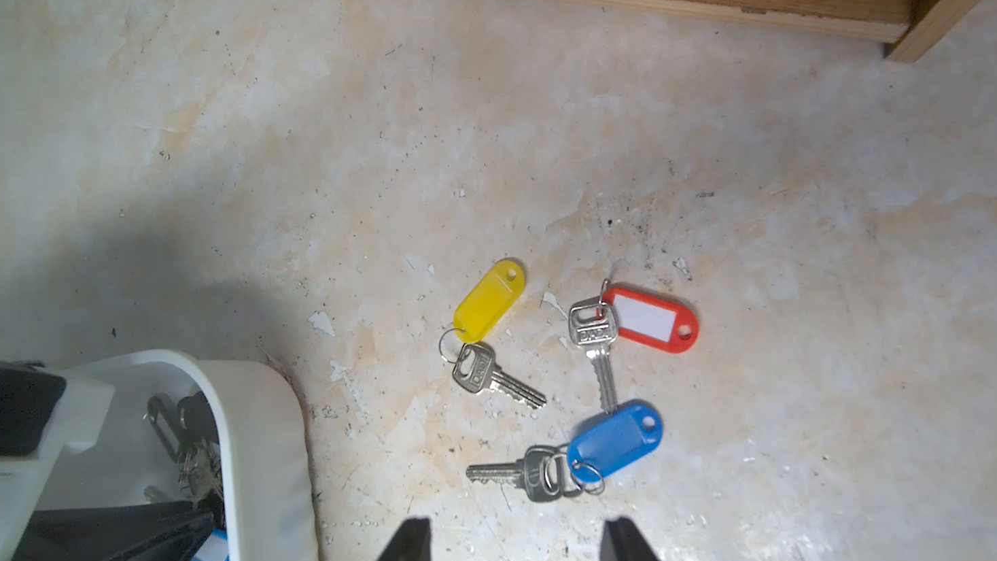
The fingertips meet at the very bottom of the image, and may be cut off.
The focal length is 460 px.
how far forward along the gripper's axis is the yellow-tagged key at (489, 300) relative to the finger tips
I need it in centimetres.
15.4 centimetres more.

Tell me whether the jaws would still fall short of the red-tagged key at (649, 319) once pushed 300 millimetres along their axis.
nope

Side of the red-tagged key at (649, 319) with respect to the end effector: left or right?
Right, no doubt.

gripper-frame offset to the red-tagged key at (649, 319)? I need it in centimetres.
Using the gripper's own axes, the move from the fingertips to the red-tagged key at (649, 319) is 7.2 centimetres to the right, 2.5 centimetres down and 12.9 centimetres forward.

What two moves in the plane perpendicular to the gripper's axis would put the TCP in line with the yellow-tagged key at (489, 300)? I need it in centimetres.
It's 0.6 centimetres to the left and 2.8 centimetres down.

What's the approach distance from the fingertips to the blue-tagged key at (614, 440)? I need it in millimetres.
105 millimetres from the fingertips.

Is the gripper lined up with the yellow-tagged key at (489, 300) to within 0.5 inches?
nope

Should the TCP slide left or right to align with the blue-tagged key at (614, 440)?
Right.

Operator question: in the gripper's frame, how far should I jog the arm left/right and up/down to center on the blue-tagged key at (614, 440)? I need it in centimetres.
The alignment correction needed for the blue-tagged key at (614, 440) in the gripper's frame is 5.5 centimetres to the right and 7.3 centimetres down.

